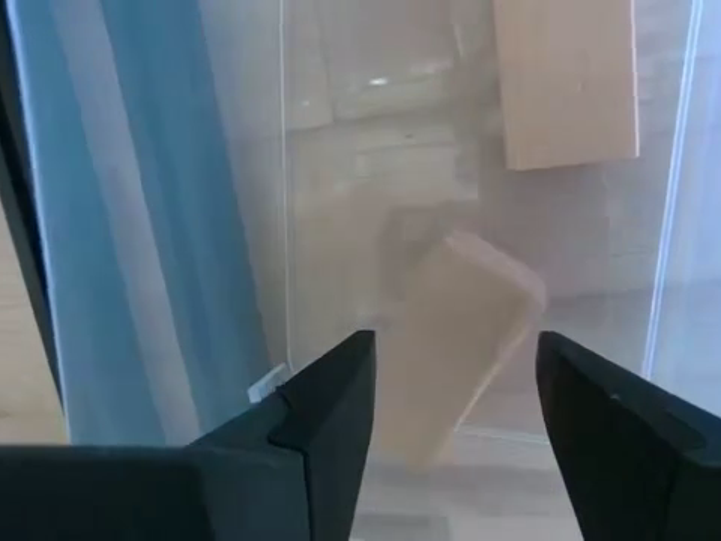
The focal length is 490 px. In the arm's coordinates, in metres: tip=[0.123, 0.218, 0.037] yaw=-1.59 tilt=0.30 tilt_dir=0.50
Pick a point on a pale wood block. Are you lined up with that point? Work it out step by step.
Pale wood block: pixel (567, 39)
Where the gripper would land: (465, 316)
Error right in the picture ≈ 0.027 m
Error up in the picture ≈ 0.077 m
Picture right, in the arm's axes = (cos(yaw), sin(yaw)) = (cos(-1.59), sin(-1.59)) = (-0.019, -1.000)
Picture up, in the arm's axes = (-sin(yaw), cos(yaw)) = (1.000, -0.019)
Move = error right · picture right + error up · picture up = 0.027 · (-0.019, -1.000) + 0.077 · (1.000, -0.019) = (0.076, -0.028) m
New position = tip + move = (0.123, 0.218) + (0.076, -0.028) = (0.199, 0.190) m
Length of the move = √(0.076² + (-0.028)²) = 0.081 m
Lined up (within 0.02 m)? 0.081 ≥ 0.02, so no
